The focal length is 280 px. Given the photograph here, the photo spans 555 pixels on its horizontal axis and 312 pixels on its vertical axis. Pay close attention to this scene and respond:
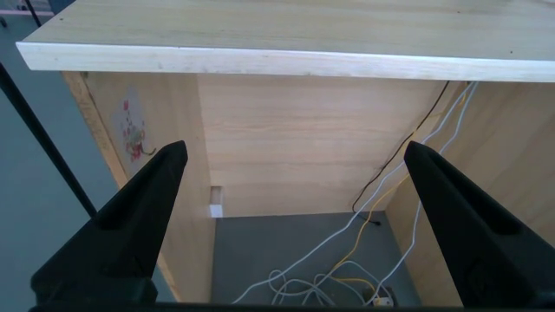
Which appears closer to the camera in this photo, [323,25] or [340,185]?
[323,25]

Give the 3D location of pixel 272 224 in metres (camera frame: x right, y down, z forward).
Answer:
(-0.015, 0.239, 1.160)

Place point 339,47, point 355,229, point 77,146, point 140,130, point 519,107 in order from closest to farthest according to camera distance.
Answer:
point 339,47 → point 140,130 → point 519,107 → point 355,229 → point 77,146

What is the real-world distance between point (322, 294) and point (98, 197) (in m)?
1.06

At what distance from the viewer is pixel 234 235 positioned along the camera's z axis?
3.673 ft

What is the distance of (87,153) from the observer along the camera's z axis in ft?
4.71

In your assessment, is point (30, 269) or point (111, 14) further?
point (30, 269)

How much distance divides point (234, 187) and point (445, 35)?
2.892 ft

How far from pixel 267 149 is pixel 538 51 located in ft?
2.41

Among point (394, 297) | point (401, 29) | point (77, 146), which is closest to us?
point (401, 29)

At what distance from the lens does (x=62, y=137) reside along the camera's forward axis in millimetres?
1499

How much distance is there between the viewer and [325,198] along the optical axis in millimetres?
1152

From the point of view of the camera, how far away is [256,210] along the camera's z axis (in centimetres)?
115.9

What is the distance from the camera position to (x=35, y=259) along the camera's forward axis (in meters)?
1.12

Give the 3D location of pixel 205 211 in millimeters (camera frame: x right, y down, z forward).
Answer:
(-215, 143, 873)

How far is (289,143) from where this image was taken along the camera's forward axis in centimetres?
91.1

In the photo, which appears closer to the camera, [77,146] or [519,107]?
[519,107]

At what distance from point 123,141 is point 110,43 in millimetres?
129

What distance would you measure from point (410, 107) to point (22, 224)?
5.187ft

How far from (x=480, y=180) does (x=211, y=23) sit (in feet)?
2.75

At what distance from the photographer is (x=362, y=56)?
205 millimetres

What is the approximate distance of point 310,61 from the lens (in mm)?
206

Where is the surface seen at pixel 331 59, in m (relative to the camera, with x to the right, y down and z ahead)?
(0.040, -0.077, 0.205)
